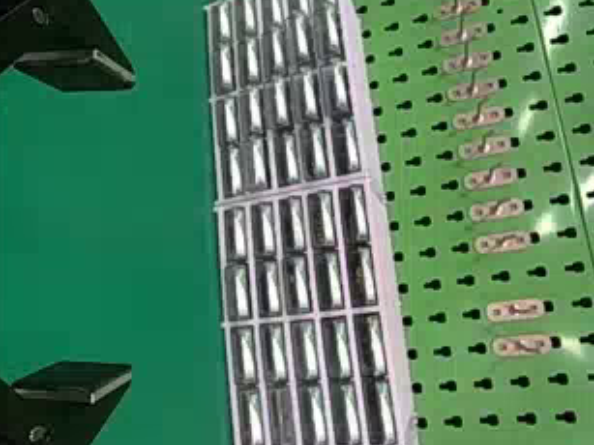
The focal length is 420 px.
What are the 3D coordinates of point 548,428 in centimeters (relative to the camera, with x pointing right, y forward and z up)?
(34.6, 54.4, -28.4)

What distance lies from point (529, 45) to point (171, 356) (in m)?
0.68

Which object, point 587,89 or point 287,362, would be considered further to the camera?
point 587,89

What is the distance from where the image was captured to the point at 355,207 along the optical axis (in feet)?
1.73

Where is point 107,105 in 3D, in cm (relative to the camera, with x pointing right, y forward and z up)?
(-19.8, 45.2, 12.3)

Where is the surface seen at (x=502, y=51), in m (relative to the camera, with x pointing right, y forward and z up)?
(0.328, 0.645, 0.275)

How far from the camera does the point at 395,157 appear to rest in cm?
67.9

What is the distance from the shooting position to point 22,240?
34.1cm

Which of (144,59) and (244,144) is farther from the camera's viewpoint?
(244,144)

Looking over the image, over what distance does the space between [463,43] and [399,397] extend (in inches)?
21.91

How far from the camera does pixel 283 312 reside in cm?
54.1

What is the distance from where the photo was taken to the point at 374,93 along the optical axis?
0.71 m

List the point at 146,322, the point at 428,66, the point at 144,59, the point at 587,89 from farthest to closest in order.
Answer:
1. the point at 428,66
2. the point at 587,89
3. the point at 144,59
4. the point at 146,322

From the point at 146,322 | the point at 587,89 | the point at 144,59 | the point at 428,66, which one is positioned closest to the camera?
the point at 146,322

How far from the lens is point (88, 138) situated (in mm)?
419

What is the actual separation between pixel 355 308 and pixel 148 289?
0.783 feet

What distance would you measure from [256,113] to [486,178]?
36.0 centimetres

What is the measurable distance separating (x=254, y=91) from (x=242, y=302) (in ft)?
0.96

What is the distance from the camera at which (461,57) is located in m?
0.67

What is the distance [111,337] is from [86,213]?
0.12 meters

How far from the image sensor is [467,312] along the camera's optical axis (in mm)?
606

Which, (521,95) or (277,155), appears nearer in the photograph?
(277,155)

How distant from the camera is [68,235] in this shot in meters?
0.38
